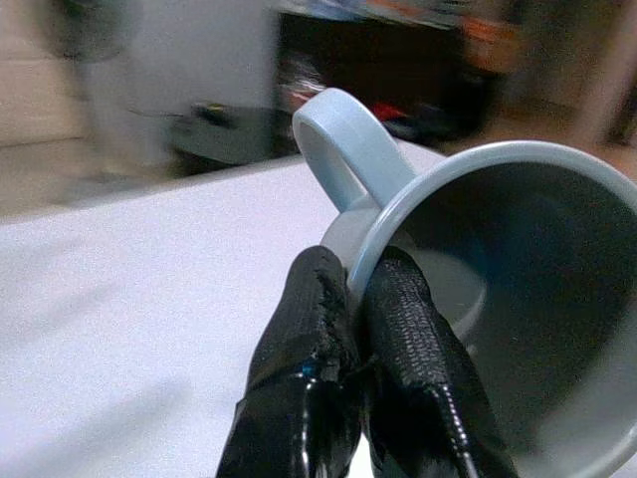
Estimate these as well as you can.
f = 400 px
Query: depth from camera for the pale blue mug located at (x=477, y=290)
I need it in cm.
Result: The camera is 14.6cm from the pale blue mug located at (x=477, y=290).
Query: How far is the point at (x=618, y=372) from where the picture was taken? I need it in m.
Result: Somewhere near 0.103m.
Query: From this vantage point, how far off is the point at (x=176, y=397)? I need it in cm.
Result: It's about 26.2cm away.
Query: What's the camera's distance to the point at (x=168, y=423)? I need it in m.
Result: 0.246m.
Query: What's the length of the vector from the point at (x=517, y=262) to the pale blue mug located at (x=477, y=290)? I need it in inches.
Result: I'd say 0.8in.
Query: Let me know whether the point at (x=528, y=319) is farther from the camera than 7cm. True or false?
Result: True
